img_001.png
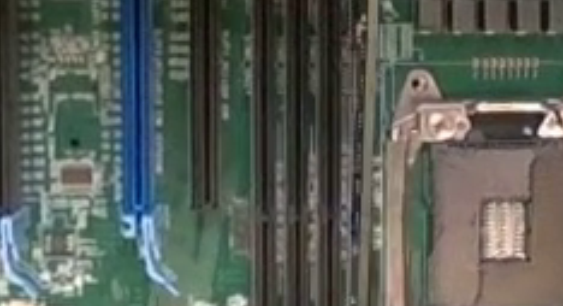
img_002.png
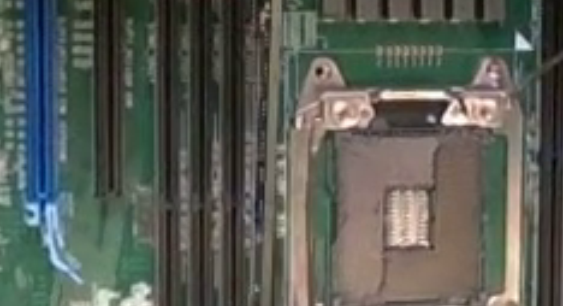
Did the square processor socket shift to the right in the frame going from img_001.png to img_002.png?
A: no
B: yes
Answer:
A
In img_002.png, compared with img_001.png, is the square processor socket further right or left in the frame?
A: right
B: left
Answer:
B
